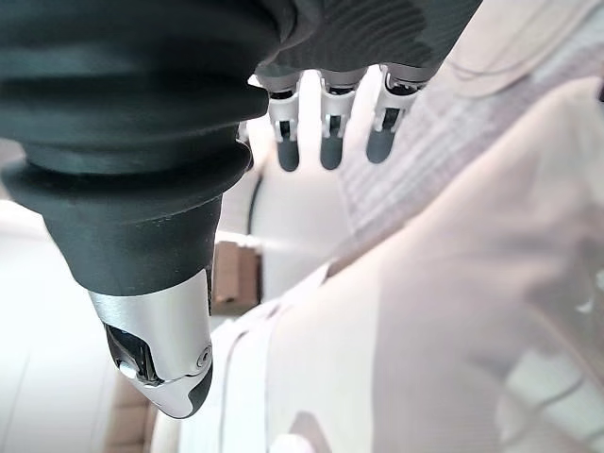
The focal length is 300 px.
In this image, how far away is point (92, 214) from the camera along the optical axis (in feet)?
0.197

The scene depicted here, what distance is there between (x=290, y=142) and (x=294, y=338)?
48.9cm

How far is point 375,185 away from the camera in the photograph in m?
1.075

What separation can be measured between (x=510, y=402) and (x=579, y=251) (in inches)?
6.91

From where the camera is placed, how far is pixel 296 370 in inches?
21.16

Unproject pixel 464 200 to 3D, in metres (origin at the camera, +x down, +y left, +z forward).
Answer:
(-0.051, -0.225, 0.383)

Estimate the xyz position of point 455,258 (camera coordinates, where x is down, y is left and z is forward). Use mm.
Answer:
(21, -195, 350)

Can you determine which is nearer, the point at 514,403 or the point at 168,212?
the point at 168,212

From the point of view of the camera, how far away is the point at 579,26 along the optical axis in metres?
0.563

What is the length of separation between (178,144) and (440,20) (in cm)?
7.6

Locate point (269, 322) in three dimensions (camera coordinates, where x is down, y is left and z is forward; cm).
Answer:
(21.3, 5.2, 76.8)

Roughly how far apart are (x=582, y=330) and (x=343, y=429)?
289 mm

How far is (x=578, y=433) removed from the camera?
0.254 meters

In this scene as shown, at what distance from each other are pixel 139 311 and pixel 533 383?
347 mm

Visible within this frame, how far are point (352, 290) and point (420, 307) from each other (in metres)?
0.127

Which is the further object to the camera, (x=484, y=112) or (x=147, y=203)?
(x=484, y=112)

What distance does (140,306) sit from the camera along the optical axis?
0.088m

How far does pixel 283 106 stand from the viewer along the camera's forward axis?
136 millimetres

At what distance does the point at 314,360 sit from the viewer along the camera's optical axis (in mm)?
494

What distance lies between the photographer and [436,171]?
83.9cm

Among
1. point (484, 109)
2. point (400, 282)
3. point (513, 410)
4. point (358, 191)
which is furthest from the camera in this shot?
point (358, 191)

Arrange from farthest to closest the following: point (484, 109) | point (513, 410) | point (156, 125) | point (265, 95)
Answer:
point (484, 109), point (513, 410), point (265, 95), point (156, 125)
